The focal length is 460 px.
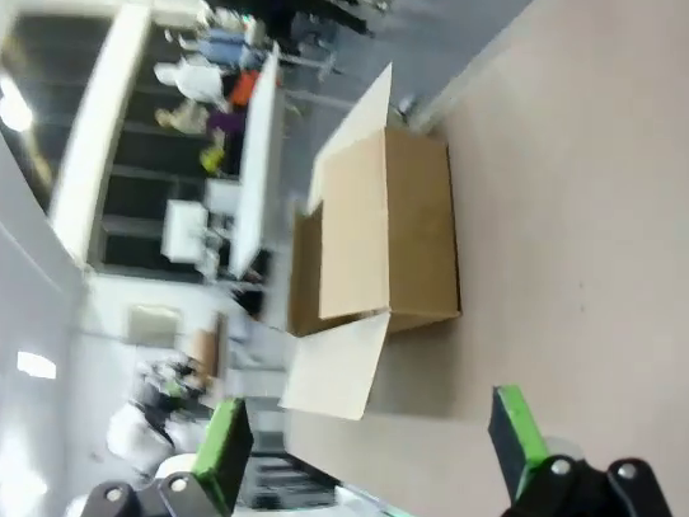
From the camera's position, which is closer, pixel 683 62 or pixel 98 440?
pixel 683 62

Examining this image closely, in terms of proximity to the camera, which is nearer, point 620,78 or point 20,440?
point 620,78

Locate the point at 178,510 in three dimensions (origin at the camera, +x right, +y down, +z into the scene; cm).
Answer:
(-3.6, 5.4, 8.4)

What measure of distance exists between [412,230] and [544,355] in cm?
22.2

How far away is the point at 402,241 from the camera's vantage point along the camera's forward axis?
0.546 meters

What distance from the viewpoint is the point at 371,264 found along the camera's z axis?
0.550 m

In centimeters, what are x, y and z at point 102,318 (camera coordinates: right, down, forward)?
(-287.6, 69.2, 491.2)

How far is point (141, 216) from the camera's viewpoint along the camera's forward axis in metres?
5.194

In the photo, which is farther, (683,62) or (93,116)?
(93,116)

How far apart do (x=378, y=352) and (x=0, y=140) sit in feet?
10.297

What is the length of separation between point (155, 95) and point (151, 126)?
15.87 inches

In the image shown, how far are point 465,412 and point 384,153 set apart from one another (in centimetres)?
33.7

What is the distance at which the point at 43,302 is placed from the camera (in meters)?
3.648

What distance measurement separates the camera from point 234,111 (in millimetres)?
4866

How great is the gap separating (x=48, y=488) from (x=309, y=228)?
15.446ft

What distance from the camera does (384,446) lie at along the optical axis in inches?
27.00

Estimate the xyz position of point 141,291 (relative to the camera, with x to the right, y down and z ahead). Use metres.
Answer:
(-2.435, 0.385, 5.152)

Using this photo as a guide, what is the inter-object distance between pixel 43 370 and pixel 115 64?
3.591 metres

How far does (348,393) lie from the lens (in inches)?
21.19

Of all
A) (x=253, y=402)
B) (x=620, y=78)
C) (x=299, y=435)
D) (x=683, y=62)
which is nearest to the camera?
(x=683, y=62)

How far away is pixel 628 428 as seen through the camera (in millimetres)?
312

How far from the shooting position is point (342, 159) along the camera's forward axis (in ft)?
2.101

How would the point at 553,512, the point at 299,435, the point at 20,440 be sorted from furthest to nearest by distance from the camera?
the point at 20,440 → the point at 299,435 → the point at 553,512
